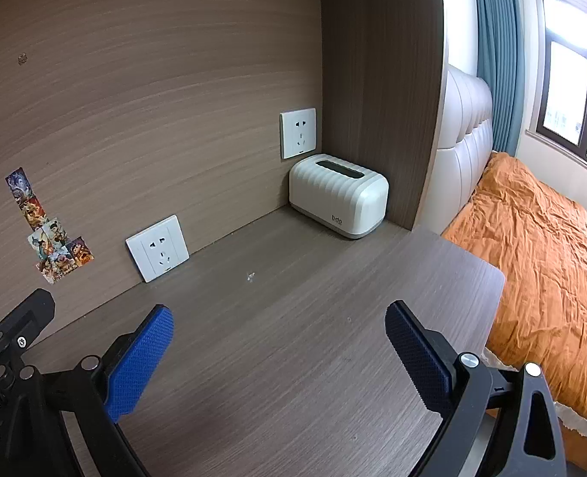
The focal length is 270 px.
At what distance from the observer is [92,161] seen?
0.777ft

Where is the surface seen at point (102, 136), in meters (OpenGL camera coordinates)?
(-0.224, 0.121, -0.233)

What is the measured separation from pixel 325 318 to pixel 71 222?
0.352 m

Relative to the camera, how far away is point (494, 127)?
152.0 cm

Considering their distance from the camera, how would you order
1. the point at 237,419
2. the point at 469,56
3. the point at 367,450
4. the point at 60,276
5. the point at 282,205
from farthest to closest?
the point at 469,56
the point at 282,205
the point at 60,276
the point at 237,419
the point at 367,450

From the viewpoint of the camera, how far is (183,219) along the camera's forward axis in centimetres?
37.6

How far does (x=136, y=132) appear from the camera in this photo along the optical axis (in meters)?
0.263

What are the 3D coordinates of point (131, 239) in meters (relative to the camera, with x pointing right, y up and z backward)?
(-0.224, -0.002, -0.315)

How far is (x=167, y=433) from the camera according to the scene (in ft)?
0.645

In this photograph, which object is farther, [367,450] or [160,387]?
[160,387]

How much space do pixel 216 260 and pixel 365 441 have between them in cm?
33.4

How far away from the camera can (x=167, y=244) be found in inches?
14.29

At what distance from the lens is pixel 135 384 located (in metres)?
0.070

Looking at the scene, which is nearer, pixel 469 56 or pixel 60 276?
pixel 60 276

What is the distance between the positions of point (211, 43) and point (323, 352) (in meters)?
0.419

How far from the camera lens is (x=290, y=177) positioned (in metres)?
0.480

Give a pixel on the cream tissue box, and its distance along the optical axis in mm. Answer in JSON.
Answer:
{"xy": [338, 195], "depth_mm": 412}

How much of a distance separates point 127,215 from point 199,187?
11.8cm
